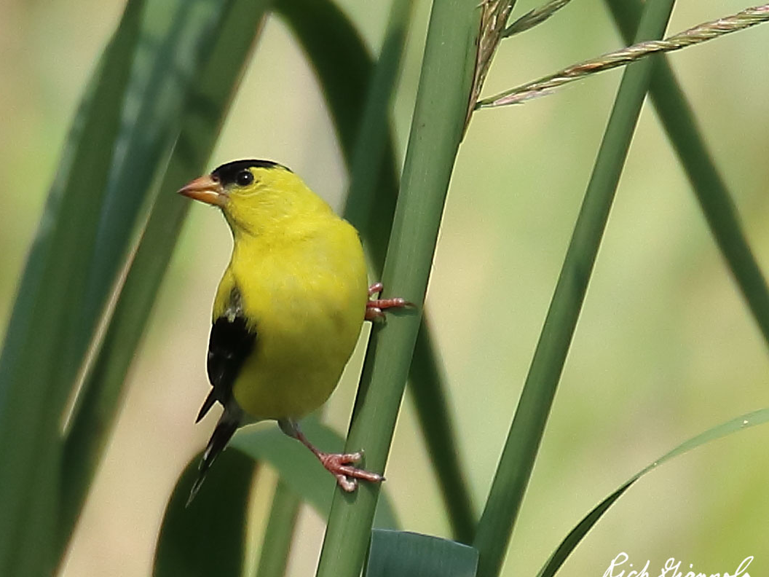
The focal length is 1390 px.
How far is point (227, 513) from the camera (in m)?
0.381
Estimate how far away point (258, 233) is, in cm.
40.3
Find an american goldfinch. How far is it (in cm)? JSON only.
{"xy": [281, 306], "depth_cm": 38.0}
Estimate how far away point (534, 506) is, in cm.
56.3
